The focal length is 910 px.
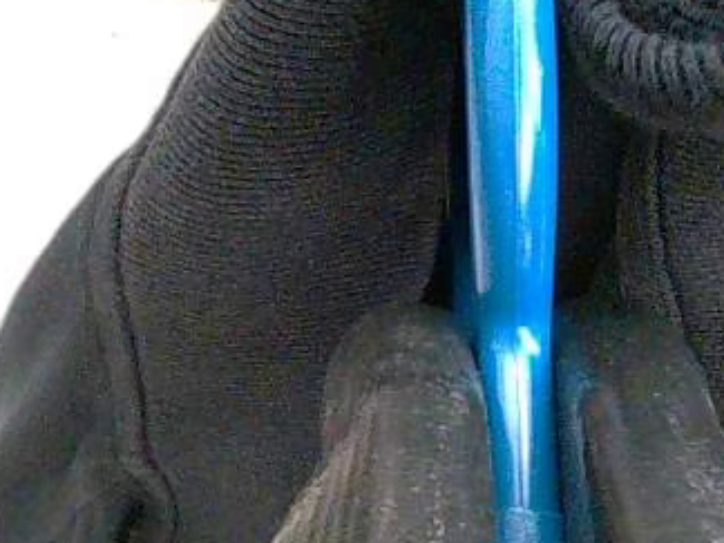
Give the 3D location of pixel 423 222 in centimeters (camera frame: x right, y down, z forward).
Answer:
(0.8, -0.6, 11.9)

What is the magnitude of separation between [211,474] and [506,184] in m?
0.101

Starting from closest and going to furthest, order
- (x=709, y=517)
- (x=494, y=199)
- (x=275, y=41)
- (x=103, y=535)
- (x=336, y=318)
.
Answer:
1. (x=709, y=517)
2. (x=494, y=199)
3. (x=275, y=41)
4. (x=336, y=318)
5. (x=103, y=535)

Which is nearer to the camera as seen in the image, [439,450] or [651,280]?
[439,450]

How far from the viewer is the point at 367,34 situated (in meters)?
0.104

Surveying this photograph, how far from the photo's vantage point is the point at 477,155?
3.31 inches

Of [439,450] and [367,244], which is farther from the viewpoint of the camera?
[367,244]

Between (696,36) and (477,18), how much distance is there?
0.066ft

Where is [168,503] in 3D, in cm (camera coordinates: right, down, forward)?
(-3.7, 4.5, 17.5)

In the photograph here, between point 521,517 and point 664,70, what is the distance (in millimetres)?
39

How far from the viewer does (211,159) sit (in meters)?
0.116

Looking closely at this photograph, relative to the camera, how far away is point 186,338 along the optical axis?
0.138 m

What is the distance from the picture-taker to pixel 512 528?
0.072 meters

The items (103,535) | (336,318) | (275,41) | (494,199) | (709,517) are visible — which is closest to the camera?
(709,517)

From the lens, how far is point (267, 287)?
12.6 centimetres

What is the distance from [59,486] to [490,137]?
0.477ft

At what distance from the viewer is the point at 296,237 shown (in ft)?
0.396

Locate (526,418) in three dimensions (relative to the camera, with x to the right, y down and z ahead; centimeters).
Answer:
(1.4, 1.3, 7.8)

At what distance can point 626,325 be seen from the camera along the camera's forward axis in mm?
85

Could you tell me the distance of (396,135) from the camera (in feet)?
0.369

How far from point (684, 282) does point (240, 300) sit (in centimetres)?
6.0

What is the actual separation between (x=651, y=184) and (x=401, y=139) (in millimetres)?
31

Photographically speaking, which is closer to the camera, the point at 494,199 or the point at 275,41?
the point at 494,199
